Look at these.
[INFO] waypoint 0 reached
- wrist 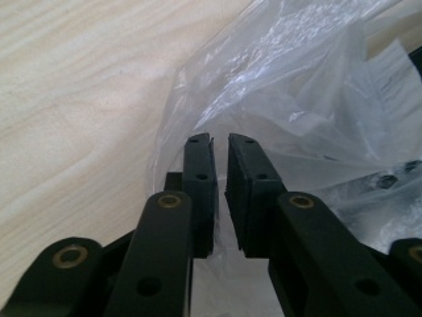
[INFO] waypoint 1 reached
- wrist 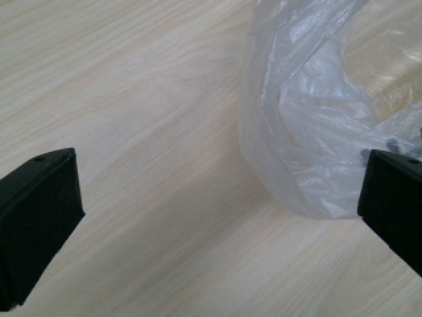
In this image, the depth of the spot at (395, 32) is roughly 23 centimetres.
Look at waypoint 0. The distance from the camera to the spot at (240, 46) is 14 centimetres.
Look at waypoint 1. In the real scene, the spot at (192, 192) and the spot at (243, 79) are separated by 9 centimetres, point to point.
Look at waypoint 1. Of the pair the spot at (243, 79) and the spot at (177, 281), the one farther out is the spot at (243, 79).
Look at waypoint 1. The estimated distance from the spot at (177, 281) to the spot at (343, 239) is 11 centimetres.
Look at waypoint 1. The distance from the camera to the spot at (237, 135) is 20 centimetres.
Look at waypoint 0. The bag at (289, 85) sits 14 centimetres from the camera.
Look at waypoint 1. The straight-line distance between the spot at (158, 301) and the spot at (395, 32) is 26 centimetres.
